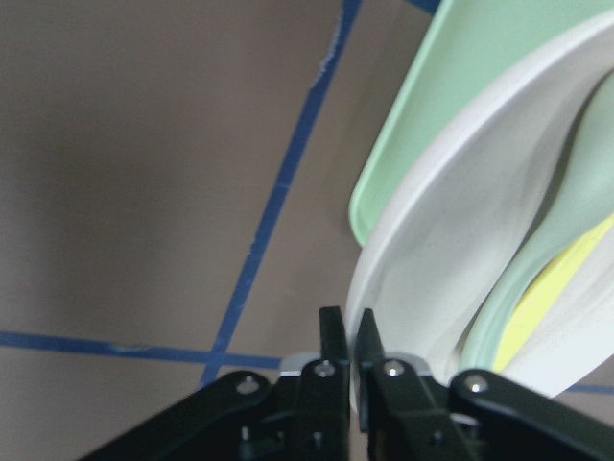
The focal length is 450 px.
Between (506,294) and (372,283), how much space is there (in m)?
0.08

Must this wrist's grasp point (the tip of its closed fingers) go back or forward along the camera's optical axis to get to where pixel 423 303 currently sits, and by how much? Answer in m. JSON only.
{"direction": "forward", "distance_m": 0.020}

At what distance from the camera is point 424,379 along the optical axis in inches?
4.29

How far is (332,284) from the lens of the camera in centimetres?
28.9

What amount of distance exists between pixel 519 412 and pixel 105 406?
25.9cm

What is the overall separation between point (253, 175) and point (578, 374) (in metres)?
0.20

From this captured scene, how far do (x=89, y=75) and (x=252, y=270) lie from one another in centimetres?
13.1

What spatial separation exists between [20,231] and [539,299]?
0.819ft

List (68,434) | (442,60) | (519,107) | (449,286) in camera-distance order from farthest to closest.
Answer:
(68,434) → (442,60) → (449,286) → (519,107)

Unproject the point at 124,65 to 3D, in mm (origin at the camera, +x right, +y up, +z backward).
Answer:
(-86, 74, -202)

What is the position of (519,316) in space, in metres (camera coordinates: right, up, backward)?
(0.095, -0.040, -0.208)

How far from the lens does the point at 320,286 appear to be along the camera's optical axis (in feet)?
0.94

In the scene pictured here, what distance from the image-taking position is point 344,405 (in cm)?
9.9

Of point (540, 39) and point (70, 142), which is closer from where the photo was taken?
point (70, 142)

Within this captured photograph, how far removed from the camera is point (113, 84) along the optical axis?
0.20m

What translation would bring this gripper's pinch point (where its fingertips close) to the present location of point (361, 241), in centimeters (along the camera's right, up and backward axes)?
(1.6, 3.1, -10.8)

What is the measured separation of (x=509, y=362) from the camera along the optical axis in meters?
0.22

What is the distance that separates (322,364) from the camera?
0.380ft

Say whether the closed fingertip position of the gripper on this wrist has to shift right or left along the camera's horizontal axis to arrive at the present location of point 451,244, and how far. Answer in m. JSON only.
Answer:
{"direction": "right", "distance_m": 0.039}

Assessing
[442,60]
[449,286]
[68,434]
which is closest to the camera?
[449,286]

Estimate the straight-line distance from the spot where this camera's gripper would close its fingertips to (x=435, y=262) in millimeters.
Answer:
44

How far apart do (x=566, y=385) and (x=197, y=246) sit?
210 millimetres

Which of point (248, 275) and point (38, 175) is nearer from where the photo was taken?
point (38, 175)

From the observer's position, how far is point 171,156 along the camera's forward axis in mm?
225

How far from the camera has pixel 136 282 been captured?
0.25 m

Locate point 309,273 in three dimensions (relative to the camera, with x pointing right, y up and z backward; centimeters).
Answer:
(-0.3, -2.8, -28.0)

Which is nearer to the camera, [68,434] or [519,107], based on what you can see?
[519,107]
